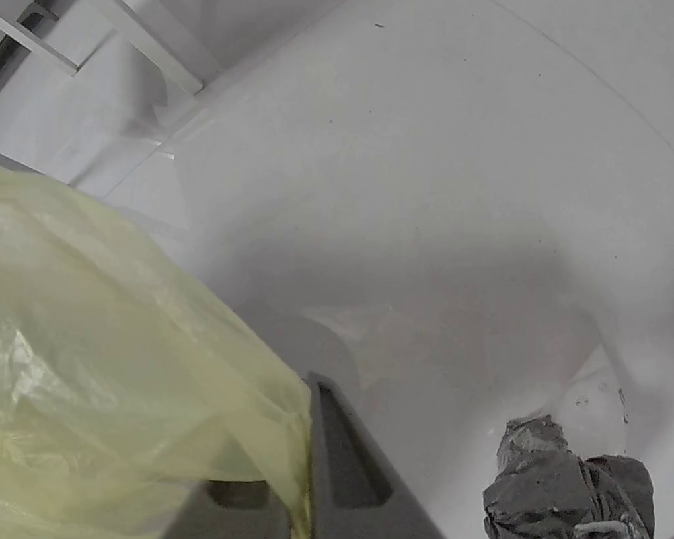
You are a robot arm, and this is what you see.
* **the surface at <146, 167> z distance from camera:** 16.8 inches
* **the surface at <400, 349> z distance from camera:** 11.5 inches
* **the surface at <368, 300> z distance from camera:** 12.0 inches
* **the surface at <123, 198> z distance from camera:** 17.0 inches
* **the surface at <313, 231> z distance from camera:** 13.0 inches
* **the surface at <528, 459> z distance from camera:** 7.1 inches
